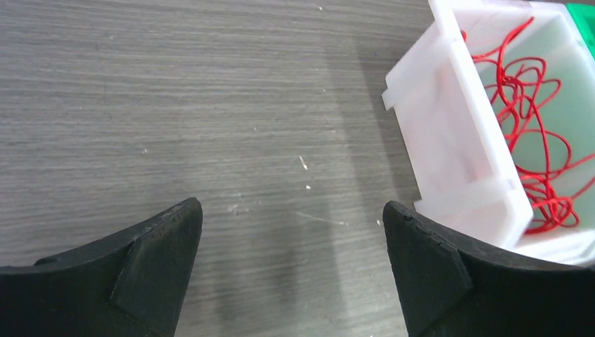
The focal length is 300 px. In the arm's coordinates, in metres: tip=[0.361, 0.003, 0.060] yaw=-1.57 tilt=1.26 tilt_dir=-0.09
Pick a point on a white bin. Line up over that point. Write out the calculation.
White bin: at (473, 200)
Spot straight below the gripper: (274, 225)
Error right in the picture ~ 0.105 m
Error up in the picture ~ 0.009 m
Picture right, in the arm's axes = (cos(yaw), sin(yaw)) = (cos(-1.57), sin(-1.57)) = (0.001, -1.000)
Picture up, in the arm's axes = (-sin(yaw), cos(yaw)) = (1.000, 0.001)
Move = error right * picture right + error up * picture up = 0.105 * (0.001, -1.000) + 0.009 * (1.000, 0.001) = (0.009, -0.105) m
Target = tip + move = (0.361, 0.003) + (0.009, -0.105) = (0.370, -0.102) m
Length of the move = sqrt(0.009**2 + (-0.105)**2) = 0.105 m
Lined up to begin with (within 0.02 m)? 0.105 >= 0.02, so no
